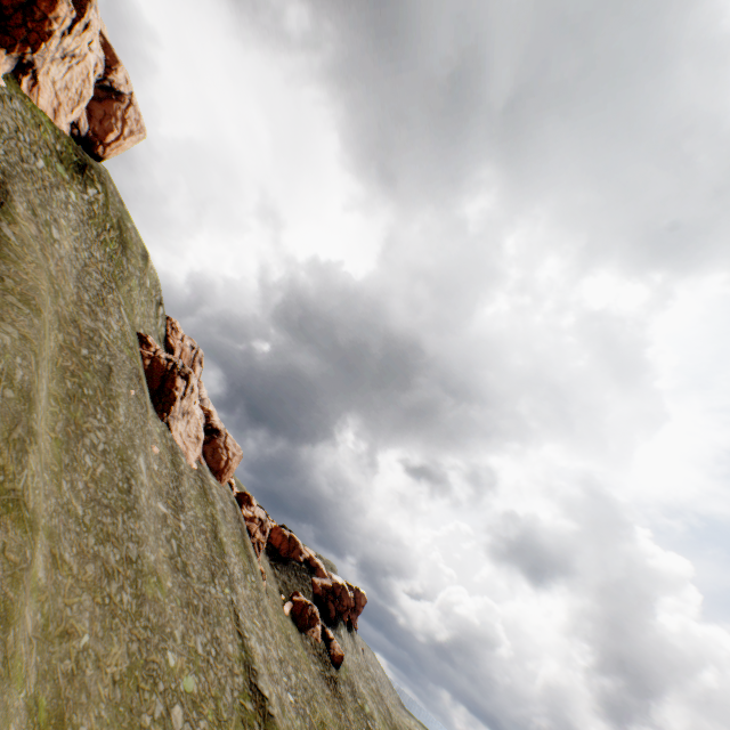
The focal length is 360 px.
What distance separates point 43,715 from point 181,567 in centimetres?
1857

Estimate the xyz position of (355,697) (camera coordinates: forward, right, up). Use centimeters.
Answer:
(5912, -157, -5386)

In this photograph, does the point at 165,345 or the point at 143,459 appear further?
the point at 165,345

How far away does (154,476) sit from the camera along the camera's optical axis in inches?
1401

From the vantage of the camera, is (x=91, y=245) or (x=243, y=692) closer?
(x=243, y=692)

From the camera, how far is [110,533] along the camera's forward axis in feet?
80.0

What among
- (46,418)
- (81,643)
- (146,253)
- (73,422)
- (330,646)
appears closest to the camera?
(81,643)

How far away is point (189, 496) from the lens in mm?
41375

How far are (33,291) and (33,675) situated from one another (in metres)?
18.5

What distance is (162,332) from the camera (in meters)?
63.6

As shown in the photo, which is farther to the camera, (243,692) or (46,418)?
(243,692)

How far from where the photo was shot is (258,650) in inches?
1487

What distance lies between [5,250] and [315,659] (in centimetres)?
6366

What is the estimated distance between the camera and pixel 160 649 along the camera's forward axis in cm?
2455

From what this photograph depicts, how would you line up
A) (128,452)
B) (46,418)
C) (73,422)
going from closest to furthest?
(46,418), (73,422), (128,452)

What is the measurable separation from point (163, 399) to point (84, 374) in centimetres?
1663

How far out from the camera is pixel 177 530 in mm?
35125

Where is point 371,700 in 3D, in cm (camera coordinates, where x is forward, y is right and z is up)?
(6531, 112, -6011)

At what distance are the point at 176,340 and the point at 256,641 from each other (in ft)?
165

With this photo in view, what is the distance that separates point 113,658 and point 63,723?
5.12m

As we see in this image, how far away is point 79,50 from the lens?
125ft

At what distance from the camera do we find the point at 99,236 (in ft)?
141

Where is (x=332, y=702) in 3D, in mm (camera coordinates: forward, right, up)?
(51875, -4620, -47903)
